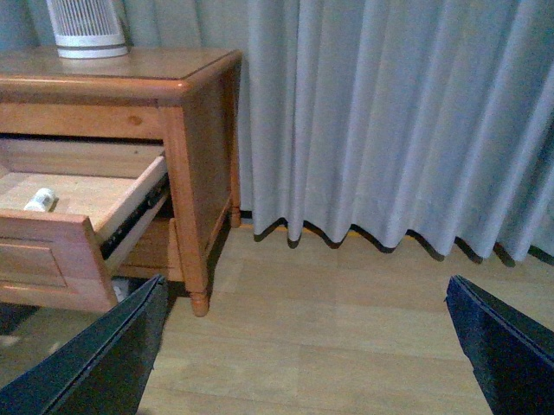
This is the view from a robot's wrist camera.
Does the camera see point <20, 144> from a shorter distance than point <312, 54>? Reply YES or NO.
YES
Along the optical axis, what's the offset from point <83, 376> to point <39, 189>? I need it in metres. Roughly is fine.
0.48
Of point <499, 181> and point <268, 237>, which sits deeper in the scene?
point <268, 237>
